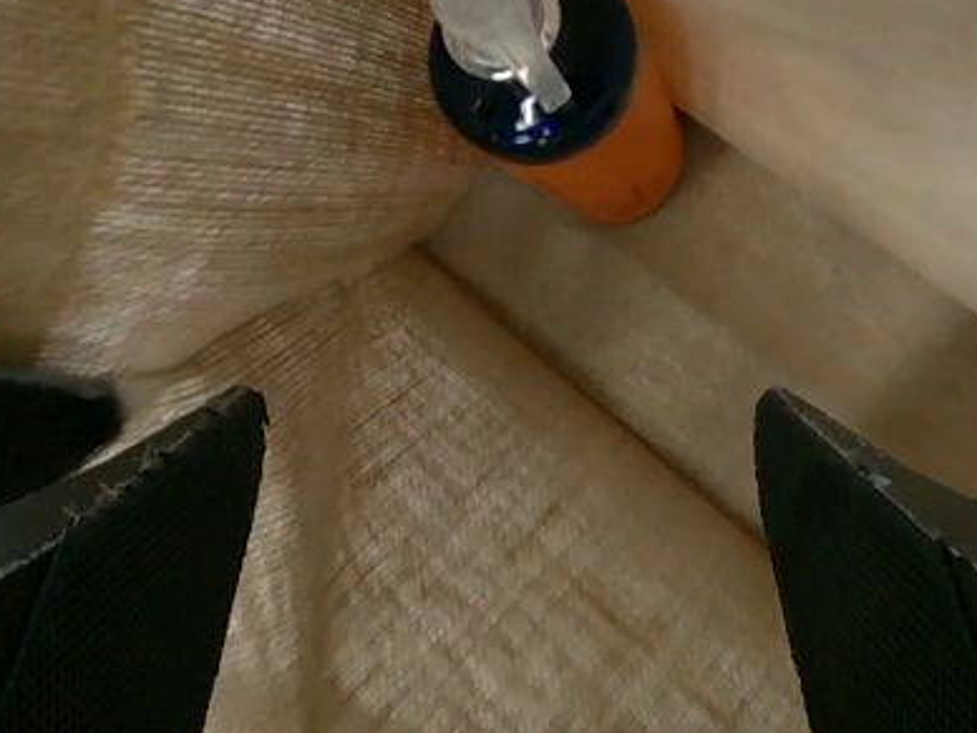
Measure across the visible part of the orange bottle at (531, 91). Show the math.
True size ≈ 5.0 cm
Edge pixels: (457, 129), (635, 40)
Apparent size = √((635 − 457)² + (129 − 40)²) = 199 px
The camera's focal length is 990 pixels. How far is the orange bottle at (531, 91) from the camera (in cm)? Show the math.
Distance = focal length × true size ÷ apparent size = 990 × 5.0 ÷ 199 = 24.9 cm
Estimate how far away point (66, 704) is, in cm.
8.6
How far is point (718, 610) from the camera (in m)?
0.337
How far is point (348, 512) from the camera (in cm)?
32.1
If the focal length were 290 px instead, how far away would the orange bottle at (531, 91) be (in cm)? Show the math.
Distance = focal length × true size ÷ apparent size = 290 × 5.0 ÷ 199 = 7.3 cm
